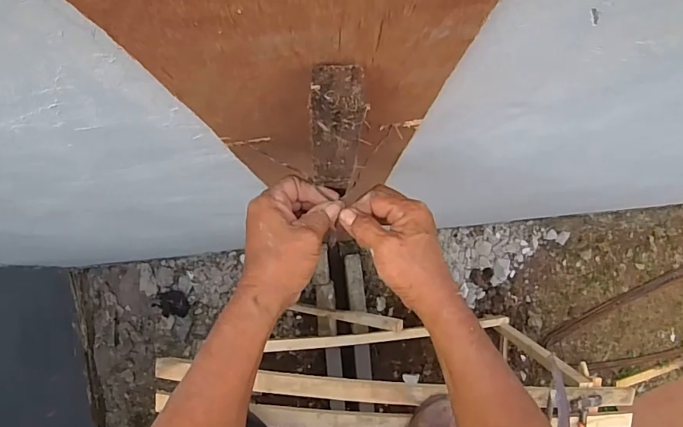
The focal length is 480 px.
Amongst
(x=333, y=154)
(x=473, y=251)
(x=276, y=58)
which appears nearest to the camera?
(x=276, y=58)

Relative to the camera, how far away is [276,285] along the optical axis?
1.310ft

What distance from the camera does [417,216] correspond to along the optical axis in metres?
0.435

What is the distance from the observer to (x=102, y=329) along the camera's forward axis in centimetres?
237.1

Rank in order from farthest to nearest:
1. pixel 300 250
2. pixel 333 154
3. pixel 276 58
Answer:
pixel 300 250 → pixel 333 154 → pixel 276 58

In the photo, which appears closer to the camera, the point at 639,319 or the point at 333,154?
the point at 333,154

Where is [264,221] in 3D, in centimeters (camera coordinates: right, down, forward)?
(-6.6, 0.6, 41.2)

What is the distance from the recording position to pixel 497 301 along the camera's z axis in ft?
8.257

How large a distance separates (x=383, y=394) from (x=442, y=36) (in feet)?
3.634

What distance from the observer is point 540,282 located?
8.387 feet

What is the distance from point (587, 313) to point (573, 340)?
18.2cm

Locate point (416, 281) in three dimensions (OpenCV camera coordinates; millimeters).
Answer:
(67, 60, 421)

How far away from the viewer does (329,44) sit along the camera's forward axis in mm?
268

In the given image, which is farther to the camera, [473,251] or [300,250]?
[473,251]

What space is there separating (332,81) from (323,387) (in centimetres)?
104.4

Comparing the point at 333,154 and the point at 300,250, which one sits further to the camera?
the point at 300,250

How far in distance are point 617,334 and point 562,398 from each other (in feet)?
5.367

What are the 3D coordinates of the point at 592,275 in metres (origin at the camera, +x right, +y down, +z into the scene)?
(1.523, 0.349, 2.590)

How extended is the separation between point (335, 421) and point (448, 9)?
116.5cm

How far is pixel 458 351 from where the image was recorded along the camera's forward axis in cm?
39.9

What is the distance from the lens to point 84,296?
2.331 m

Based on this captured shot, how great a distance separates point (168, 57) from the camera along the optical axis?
0.819 feet

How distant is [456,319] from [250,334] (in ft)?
0.584
